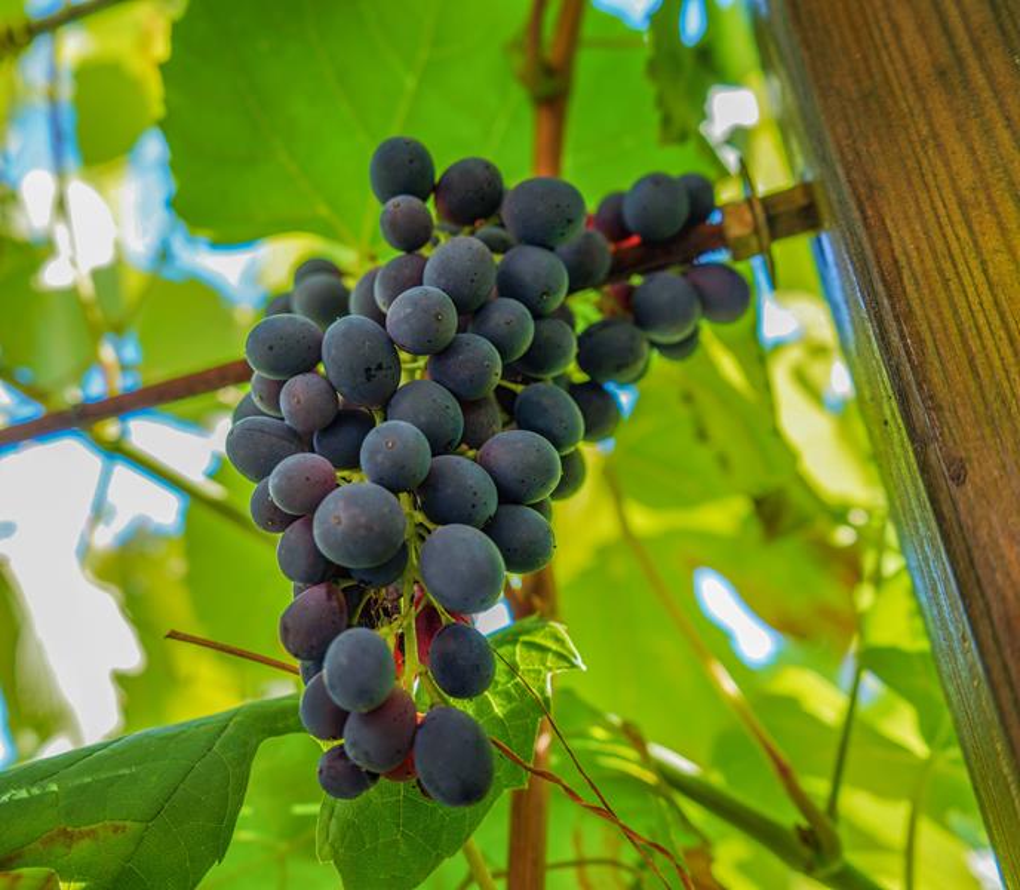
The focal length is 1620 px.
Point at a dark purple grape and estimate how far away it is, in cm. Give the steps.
Pixel: (452, 757)
Edge pixels: (439, 706), (467, 806)
Size in the image = √((467 − 439)² + (806 − 706)²) = 104 px
Real size ≈ 1.7 cm
Depth = focal length × real size ÷ size in the image = 1620 × 1.7 ÷ 104 = 26.5 cm
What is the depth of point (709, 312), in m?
0.36
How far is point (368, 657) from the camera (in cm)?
26.7
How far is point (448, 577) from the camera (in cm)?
27.5
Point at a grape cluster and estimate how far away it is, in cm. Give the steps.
Pixel: (446, 435)
Edge pixels: (322, 785), (547, 180)
Size in the image = √((547 − 322)² + (785 − 180)²) = 645 px
Real size ≈ 11.9 cm
Depth = focal length × real size ÷ size in the image = 1620 × 11.9 ÷ 645 = 29.9 cm
